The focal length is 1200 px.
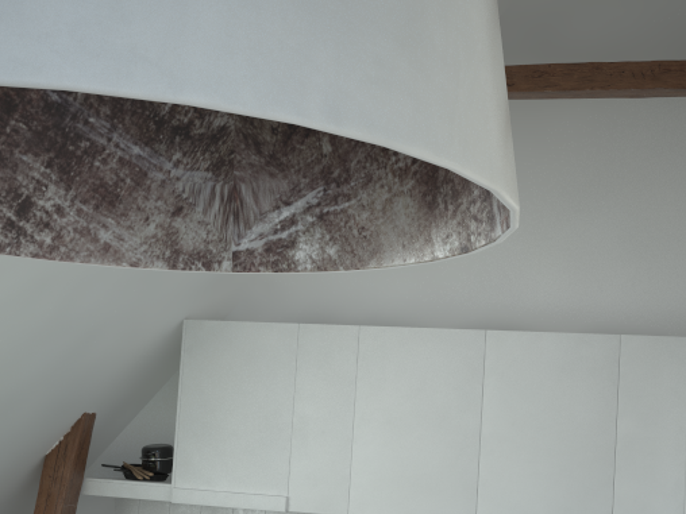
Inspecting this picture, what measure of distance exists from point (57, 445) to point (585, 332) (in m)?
2.65

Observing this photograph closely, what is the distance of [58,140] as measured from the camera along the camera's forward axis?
4.34ft

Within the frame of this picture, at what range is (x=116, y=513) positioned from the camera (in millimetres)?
6316

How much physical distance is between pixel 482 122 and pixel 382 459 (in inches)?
190

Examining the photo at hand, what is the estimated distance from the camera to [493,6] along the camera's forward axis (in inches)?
36.7

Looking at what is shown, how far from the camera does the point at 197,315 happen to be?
6.03m

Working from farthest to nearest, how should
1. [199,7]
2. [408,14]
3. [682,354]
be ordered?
[682,354]
[408,14]
[199,7]

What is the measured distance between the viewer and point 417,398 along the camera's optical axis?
557 cm

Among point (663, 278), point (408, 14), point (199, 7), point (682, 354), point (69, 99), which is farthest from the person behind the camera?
point (663, 278)

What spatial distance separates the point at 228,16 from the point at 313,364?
5.05 m

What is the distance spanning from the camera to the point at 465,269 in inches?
240

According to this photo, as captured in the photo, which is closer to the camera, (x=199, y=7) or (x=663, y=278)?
(x=199, y=7)

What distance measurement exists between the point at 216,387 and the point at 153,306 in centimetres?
56

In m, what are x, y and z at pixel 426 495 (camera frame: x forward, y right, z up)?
(5.48, 0.38, -1.10)

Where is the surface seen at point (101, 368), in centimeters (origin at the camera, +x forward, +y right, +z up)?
(559, -114, -53)

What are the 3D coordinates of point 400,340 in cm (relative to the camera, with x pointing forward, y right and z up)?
(564, 27, -40)

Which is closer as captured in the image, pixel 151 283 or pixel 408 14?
pixel 408 14

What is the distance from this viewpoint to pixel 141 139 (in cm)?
134

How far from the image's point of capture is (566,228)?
601 centimetres

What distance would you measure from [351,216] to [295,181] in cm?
8

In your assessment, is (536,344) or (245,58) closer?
(245,58)

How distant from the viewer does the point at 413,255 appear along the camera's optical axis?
120cm

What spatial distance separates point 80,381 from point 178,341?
0.72m
